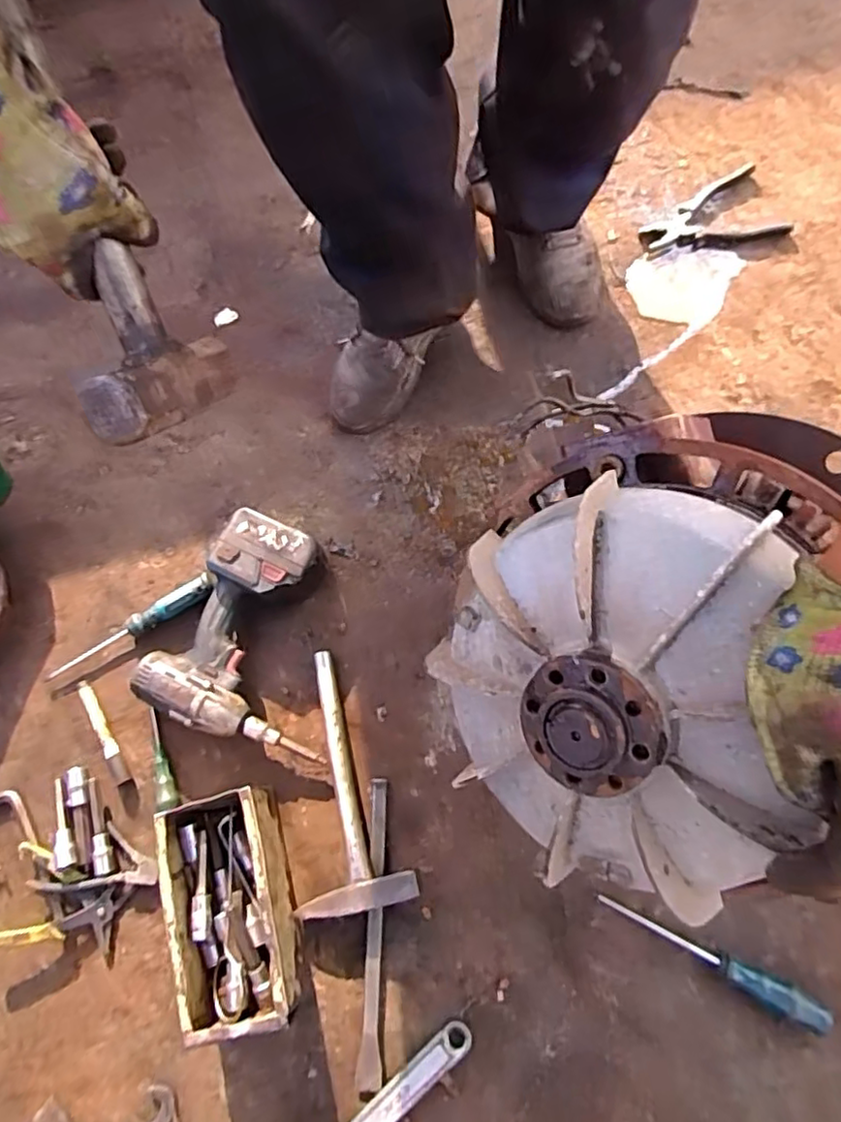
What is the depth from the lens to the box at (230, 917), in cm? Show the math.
Edges: (212, 795), (248, 1037)
Real size across the line of sight ~ 24.7 cm
Apparent size = sqrt((248 - 212)**2 + (1037 - 795)**2) = 245 px
Focal length ~ 640 px
Depth = focal length * real size / apparent size = 640 * 24.7 / 245 = 64.5 cm
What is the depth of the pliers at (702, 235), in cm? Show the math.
Edges: (637, 235), (755, 171)
Real size across the line of sight ~ 19.1 cm
Apparent size = sqrt((755 - 637)**2 + (235 - 171)**2) = 134 px
Depth = focal length * real size / apparent size = 640 * 19.1 / 134 = 91.2 cm
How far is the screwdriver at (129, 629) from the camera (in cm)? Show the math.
Edges: (47, 680), (215, 579)
Real size across the line of sight ~ 23.7 cm
Apparent size = sqrt((215 - 47)**2 + (680 - 579)**2) = 196 px
Depth = focal length * real size / apparent size = 640 * 23.7 / 196 = 77.4 cm
